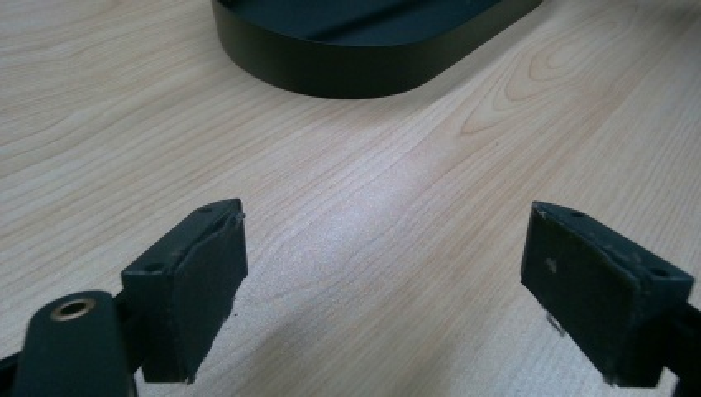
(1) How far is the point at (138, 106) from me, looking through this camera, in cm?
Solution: Approx. 17.3 cm
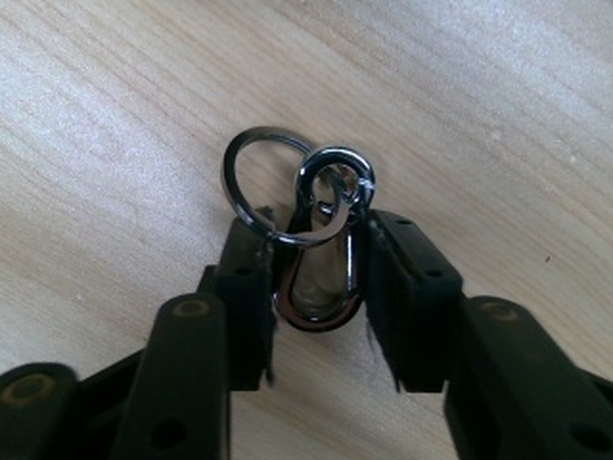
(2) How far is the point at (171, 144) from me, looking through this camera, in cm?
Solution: Approx. 9.8 cm
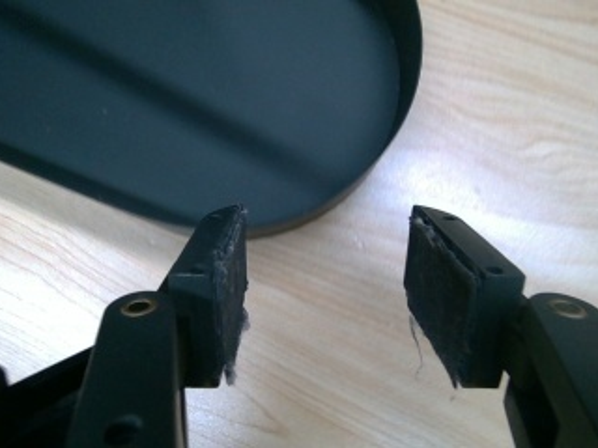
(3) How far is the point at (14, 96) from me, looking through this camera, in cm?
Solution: Approx. 17.8 cm
